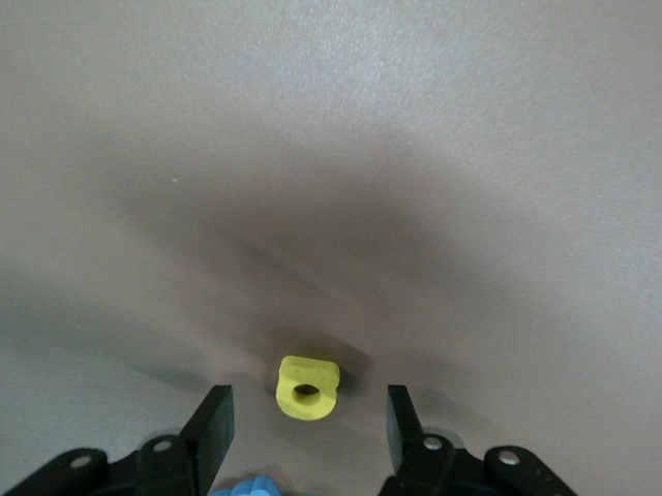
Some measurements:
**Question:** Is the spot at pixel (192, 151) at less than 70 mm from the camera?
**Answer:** nope

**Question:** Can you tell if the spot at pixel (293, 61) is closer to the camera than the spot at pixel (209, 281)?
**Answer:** yep

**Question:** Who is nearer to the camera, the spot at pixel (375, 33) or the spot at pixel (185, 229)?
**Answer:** the spot at pixel (375, 33)

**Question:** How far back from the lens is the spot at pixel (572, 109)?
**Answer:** 135 mm

